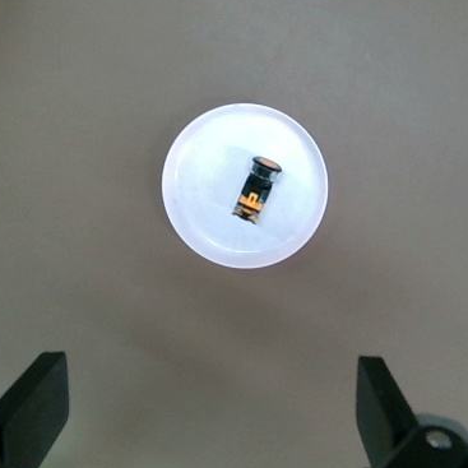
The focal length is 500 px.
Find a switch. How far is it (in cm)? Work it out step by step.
Pixel: (258, 188)
Edges: (245, 218), (268, 159)
Span in pixels = √((268 − 245)² + (218 − 159)²) = 63 px
Actual span ≈ 6.9 cm
Distance = focal length × actual span / span in pixels = 500 × 6.9 / 63 = 54.8 cm
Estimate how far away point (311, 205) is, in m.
0.557
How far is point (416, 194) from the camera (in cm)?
55.4
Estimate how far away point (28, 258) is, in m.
0.603
